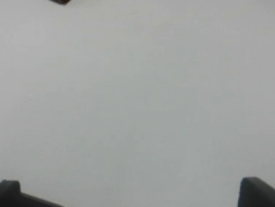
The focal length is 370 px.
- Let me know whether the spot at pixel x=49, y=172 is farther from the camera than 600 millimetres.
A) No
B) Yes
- A
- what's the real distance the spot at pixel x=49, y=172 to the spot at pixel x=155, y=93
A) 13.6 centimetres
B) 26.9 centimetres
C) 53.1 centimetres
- A
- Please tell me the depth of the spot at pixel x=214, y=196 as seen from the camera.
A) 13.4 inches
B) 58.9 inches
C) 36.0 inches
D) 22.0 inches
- A
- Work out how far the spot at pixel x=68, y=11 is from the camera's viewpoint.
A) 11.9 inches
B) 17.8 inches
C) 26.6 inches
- B
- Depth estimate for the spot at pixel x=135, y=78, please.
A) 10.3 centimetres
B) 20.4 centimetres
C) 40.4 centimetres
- C
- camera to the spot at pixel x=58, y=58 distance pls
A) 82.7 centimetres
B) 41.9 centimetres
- B
